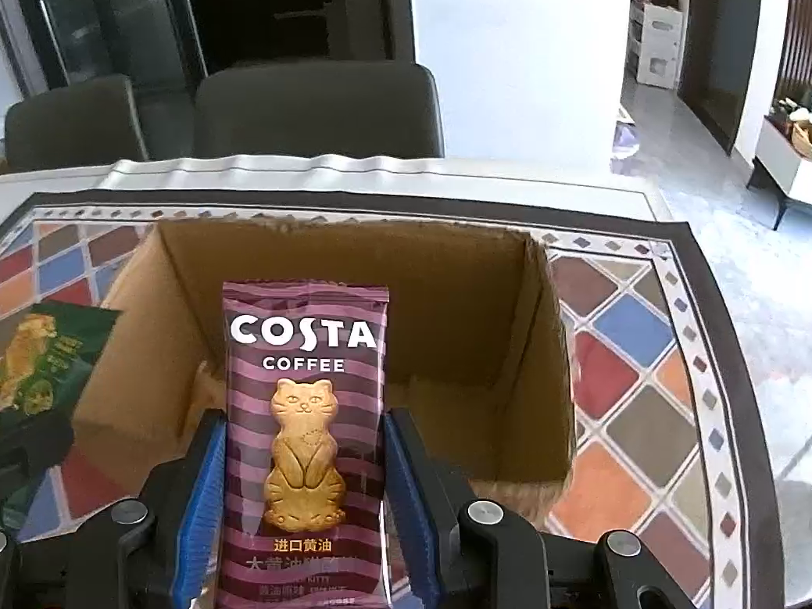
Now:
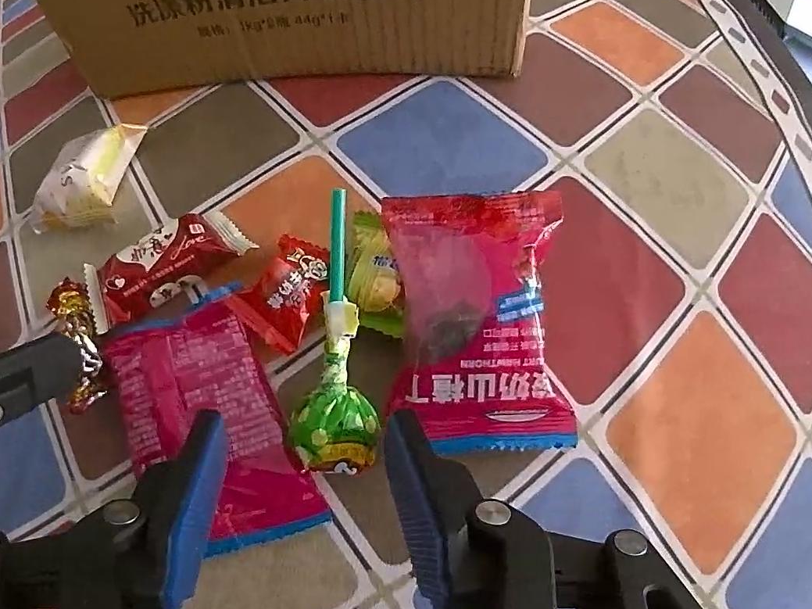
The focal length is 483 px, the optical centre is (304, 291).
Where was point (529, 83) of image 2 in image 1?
hidden
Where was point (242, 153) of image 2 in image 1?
out of view
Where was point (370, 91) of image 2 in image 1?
hidden
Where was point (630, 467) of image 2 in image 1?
out of view
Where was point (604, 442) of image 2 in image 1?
out of view
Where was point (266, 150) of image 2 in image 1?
out of view
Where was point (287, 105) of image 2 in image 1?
hidden
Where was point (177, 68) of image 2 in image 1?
hidden
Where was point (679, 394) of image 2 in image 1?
out of view
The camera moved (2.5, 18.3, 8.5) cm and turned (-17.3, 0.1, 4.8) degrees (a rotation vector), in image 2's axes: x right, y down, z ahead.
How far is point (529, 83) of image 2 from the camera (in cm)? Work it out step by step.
Same point in image 1: hidden, so can't triangulate
Depth ≈ 19.5 cm
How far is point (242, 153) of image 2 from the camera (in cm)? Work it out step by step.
Same point in image 1: out of view, so can't triangulate
Depth ≈ 20.5 cm
